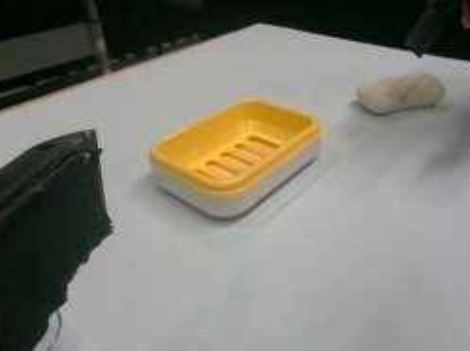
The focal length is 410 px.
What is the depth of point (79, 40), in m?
1.79
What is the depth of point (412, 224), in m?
0.29
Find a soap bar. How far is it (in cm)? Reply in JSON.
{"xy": [388, 94], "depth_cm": 42.3}
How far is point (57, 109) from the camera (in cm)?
47.1
